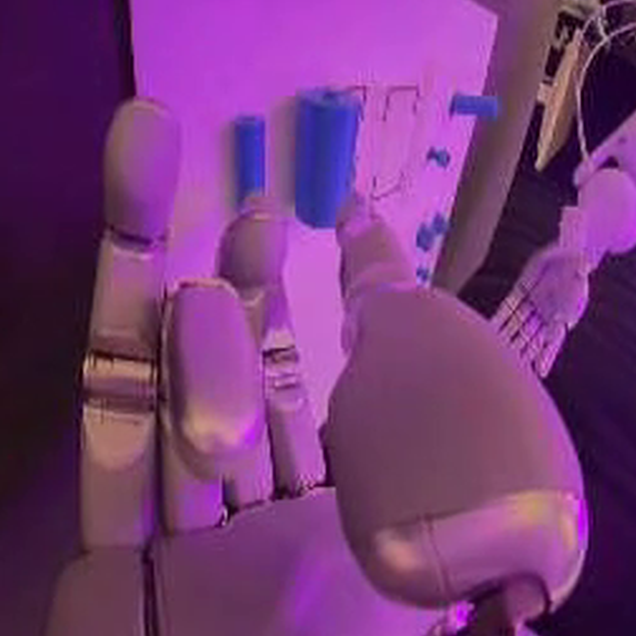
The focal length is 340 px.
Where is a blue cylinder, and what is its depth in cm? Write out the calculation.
Position in the image: (324, 147)
Endpoints: (296, 155), (354, 160)
Size in the image = √((354 - 296)² + (160 - 155)²) = 58 px
Actual size ≈ 3.1 cm
Depth = focal length × actual size / size in the image = 340 × 3.1 / 58 = 18.2 cm
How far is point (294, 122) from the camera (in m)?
0.179
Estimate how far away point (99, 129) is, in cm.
10.8
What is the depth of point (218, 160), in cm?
15.5
